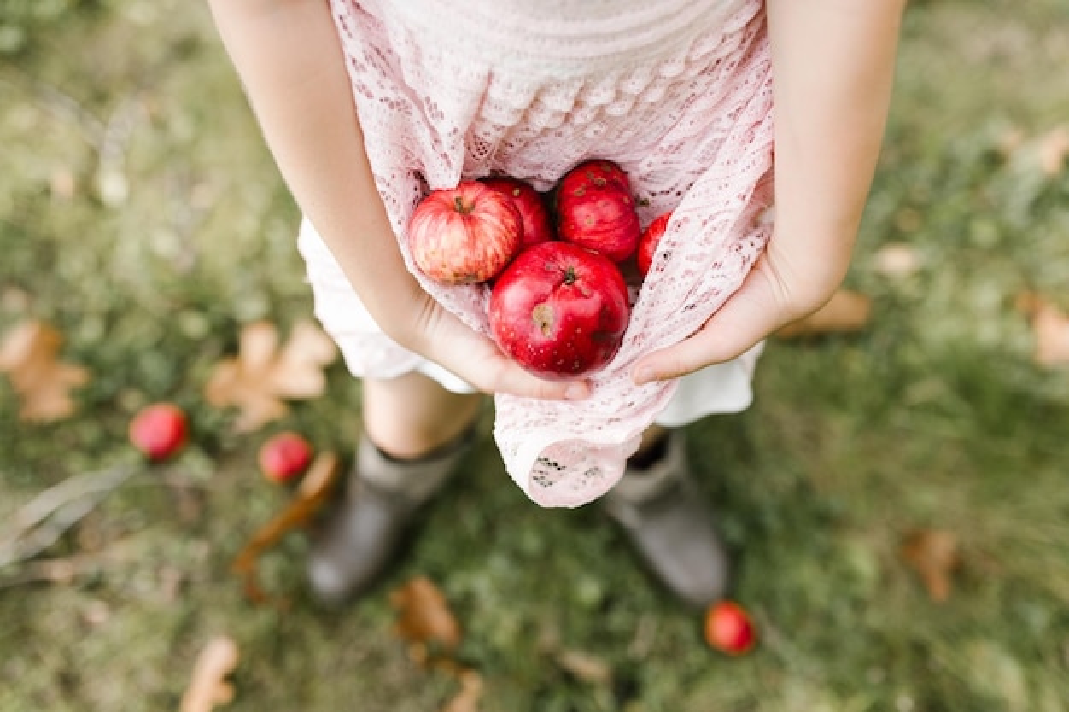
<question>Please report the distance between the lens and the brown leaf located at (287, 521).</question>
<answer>111.0 centimeters.</answer>
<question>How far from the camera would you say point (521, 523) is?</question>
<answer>114.6 centimeters.</answer>
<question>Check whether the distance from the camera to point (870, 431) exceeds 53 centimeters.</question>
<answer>Yes.</answer>
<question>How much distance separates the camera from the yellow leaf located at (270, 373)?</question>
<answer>119.2 centimeters.</answer>
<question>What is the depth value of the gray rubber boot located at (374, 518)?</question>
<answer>110.7 centimeters.</answer>
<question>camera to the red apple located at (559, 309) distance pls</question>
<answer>76.0 centimeters.</answer>
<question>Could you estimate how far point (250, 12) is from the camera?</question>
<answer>70.8 centimeters.</answer>
